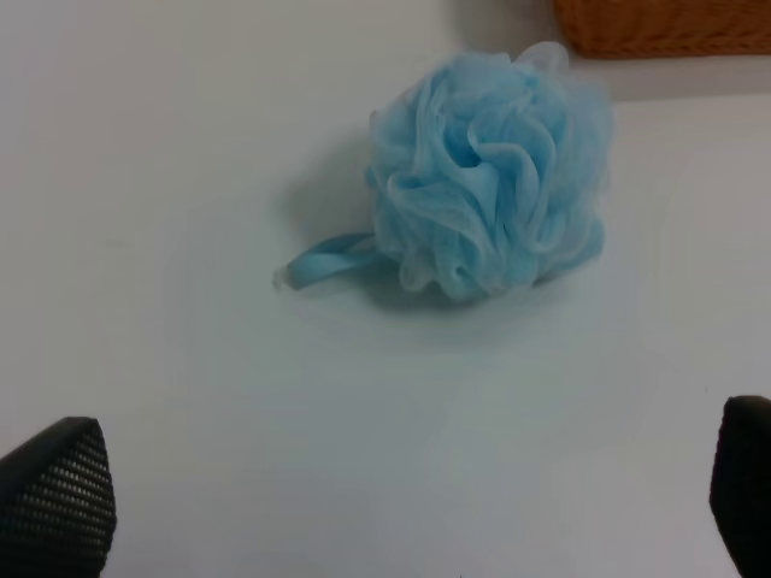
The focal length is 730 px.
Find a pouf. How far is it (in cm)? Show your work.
Position in the image: (488, 175)
Endpoints: (441, 290), (461, 55)
Apparent size = √((461 − 441)² + (290 − 55)²) = 236 px
True size ≈ 12.1 cm
Distance from the camera = focal length × true size / apparent size = 730 × 12.1 / 236 = 37.4 cm
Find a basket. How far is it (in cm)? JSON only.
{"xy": [663, 27], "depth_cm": 49.7}
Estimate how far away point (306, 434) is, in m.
0.378
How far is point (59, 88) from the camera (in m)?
0.517
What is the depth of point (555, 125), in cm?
35.8
